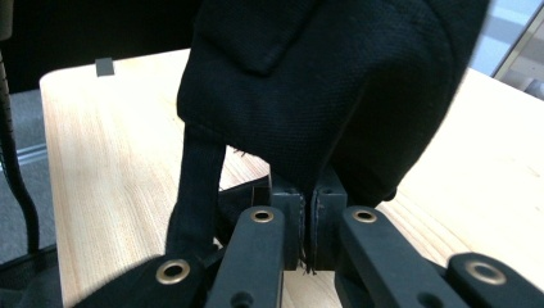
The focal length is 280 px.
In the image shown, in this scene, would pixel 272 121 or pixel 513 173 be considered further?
pixel 513 173

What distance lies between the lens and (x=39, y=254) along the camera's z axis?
0.345 meters

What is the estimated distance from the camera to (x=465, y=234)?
8.84 inches

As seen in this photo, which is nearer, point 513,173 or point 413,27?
point 413,27

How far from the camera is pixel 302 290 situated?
18.3 centimetres

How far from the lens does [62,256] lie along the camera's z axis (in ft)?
0.610

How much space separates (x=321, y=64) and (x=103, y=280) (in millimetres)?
191

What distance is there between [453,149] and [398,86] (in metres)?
0.290

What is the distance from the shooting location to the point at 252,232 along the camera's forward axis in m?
0.064

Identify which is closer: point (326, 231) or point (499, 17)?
point (326, 231)

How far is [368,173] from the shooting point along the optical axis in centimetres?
10.0

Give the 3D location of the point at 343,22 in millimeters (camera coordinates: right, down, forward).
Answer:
(17, -32, 67)

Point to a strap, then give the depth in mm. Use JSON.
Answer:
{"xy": [195, 186], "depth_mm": 96}

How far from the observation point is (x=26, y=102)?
4.380 feet

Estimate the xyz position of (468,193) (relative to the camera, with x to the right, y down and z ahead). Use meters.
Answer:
(0.184, 0.037, 0.259)

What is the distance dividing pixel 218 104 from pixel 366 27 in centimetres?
4.7

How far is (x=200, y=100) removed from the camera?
9.0cm

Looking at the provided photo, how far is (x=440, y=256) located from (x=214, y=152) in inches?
7.97
